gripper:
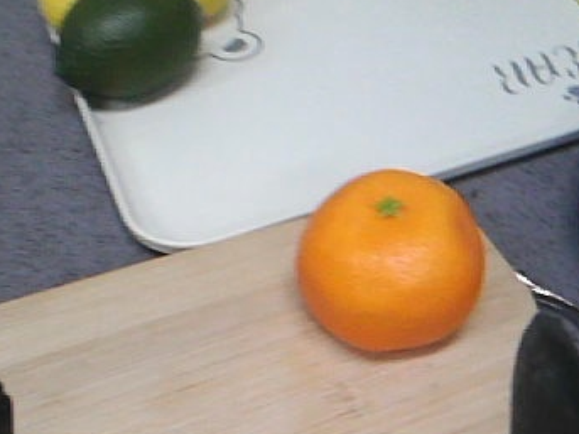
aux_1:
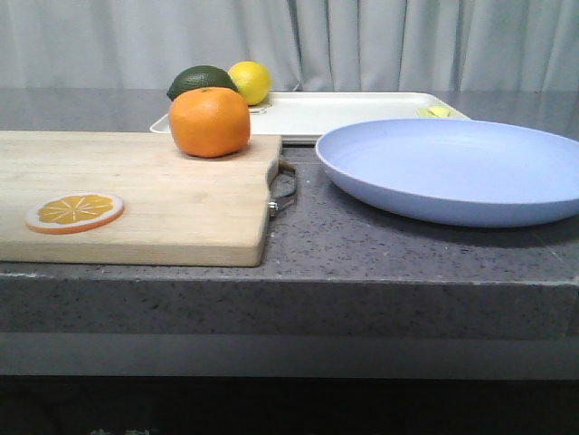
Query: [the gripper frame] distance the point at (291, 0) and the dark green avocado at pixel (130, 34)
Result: around 15.4 centimeters
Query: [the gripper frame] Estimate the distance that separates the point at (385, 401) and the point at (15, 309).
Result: around 16.0 centimeters
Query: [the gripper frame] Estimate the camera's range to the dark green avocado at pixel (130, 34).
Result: around 44.3 centimeters
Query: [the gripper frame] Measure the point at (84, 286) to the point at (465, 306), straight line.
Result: around 16.3 centimeters
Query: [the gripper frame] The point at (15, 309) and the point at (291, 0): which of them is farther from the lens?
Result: the point at (291, 0)
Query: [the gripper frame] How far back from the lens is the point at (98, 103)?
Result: around 47.9 centimeters
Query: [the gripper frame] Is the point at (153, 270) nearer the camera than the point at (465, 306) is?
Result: no
